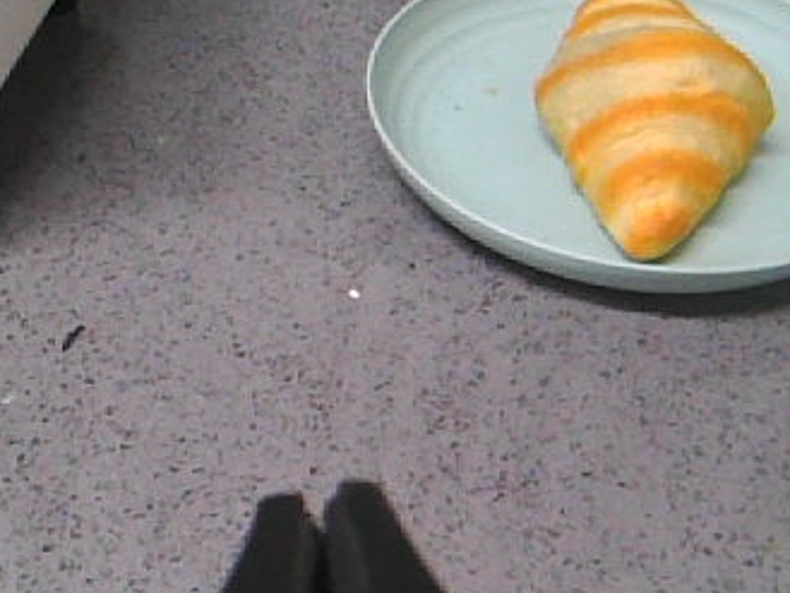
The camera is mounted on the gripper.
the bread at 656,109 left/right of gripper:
right
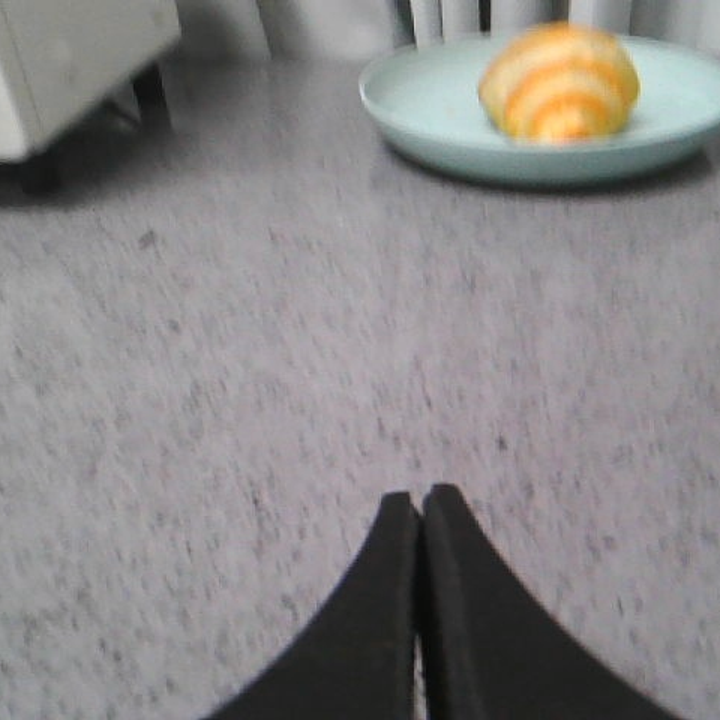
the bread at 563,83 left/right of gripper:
right
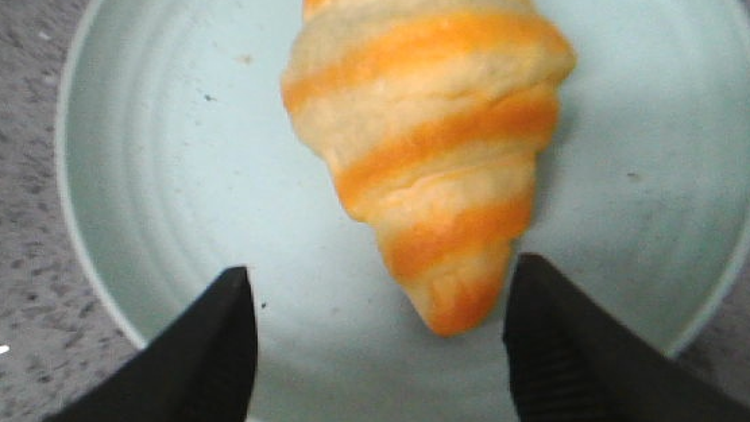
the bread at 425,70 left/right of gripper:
right
